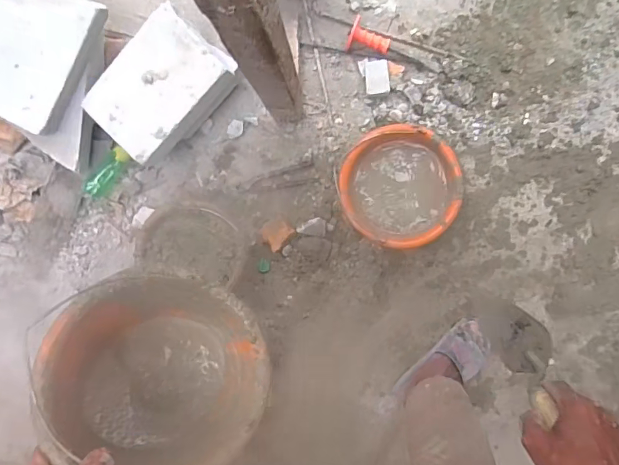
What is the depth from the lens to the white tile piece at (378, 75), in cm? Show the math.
Opposite edges: (377, 60), (377, 95)
Real size parallel to the image plane: about 8.3 cm
Apparent size = 95 - 60 = 35 px
Focal length: about 450 px
Depth = focal length * real size / apparent size = 450 * 8.3 / 35 = 106.7 cm
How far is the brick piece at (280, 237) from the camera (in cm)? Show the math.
Opposite edges: (293, 227), (271, 251)
Real size parallel to the image plane: about 8.1 cm
Apparent size = sqrt((293 - 271)^2 + (251 - 227)^2) = 33 px
Depth = focal length * real size / apparent size = 450 * 8.1 / 33 = 110.5 cm
